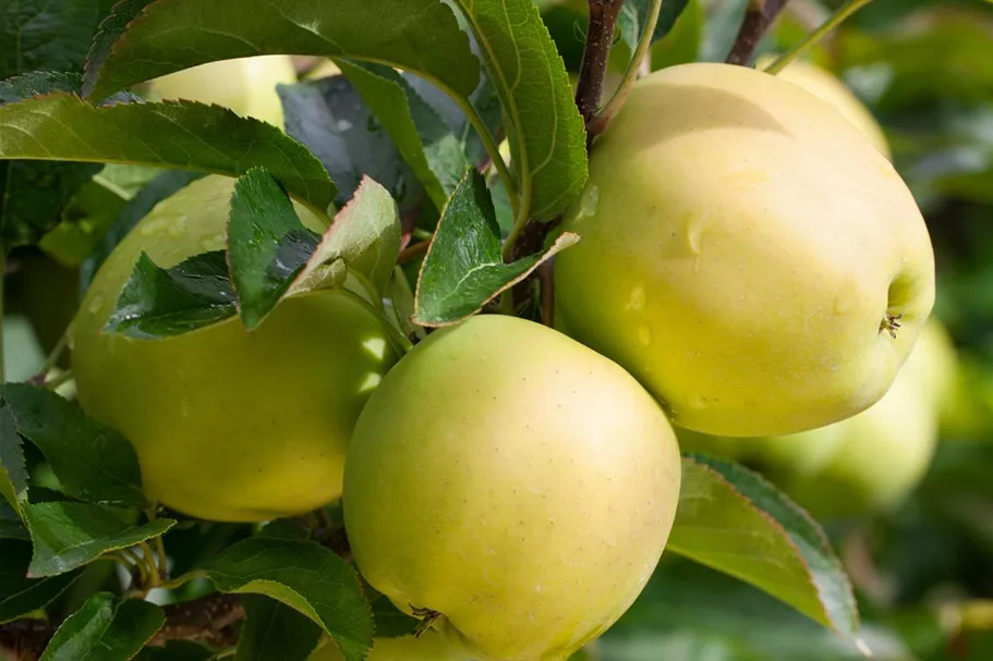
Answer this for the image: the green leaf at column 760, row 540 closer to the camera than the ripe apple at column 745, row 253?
no
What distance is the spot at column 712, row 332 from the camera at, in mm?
322 millimetres
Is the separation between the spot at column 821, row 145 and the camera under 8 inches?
no
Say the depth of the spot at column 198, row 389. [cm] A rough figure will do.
34 centimetres
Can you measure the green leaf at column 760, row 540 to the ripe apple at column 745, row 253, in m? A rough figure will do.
0.08 metres
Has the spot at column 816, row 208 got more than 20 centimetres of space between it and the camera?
yes
